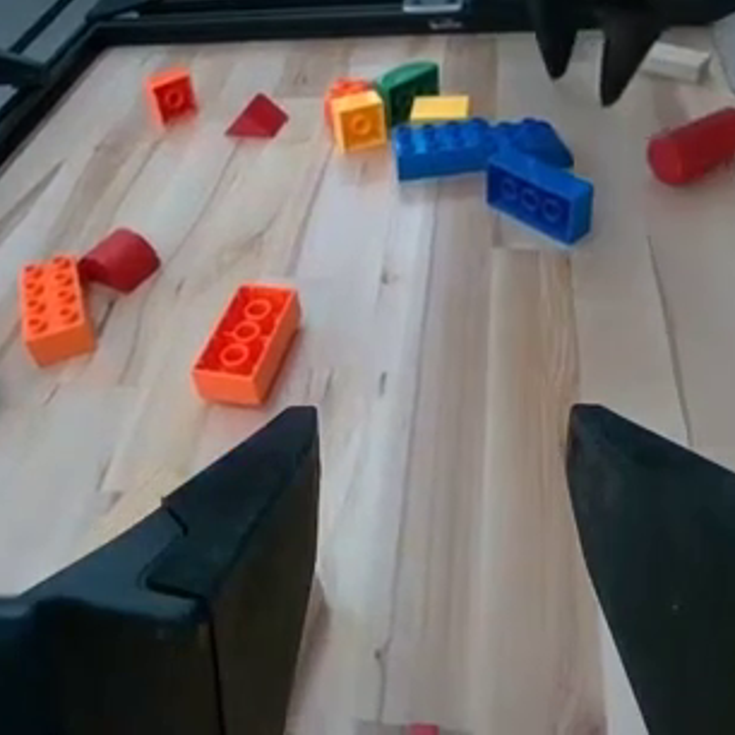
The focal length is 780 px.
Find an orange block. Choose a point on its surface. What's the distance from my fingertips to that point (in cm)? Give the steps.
Where the fingertips would meet: pixel (442, 446), depth ≈ 11.0 cm
Orange block: pixel (243, 339), depth ≈ 37.7 cm
Ahead = object depth - fingertip depth = 37.7 - 11.0 = 26.7 cm
Right of the fingertips ≈ -7.1 cm
Down from the fingertips ≈ -0.5 cm
Total distance = sqrt(ahead^2 + right^2 + down^2) = sqrt(26.7^2 + (-7.1)^2 + (-0.5)^2) = 27.6 cm
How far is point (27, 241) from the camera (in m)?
0.497
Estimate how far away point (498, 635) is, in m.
0.282
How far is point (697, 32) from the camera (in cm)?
63.2
